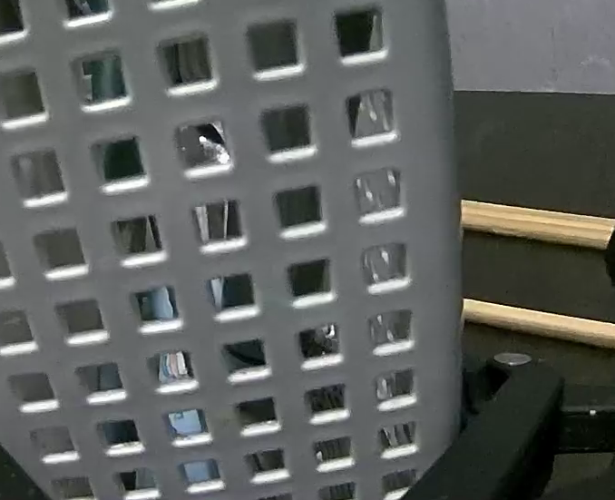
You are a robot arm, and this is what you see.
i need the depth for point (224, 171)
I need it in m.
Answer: 0.080 m.
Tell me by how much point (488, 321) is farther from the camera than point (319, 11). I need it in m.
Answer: 0.155 m.
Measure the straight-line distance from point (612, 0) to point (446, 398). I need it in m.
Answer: 0.446 m.
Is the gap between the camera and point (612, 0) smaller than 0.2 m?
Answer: No.
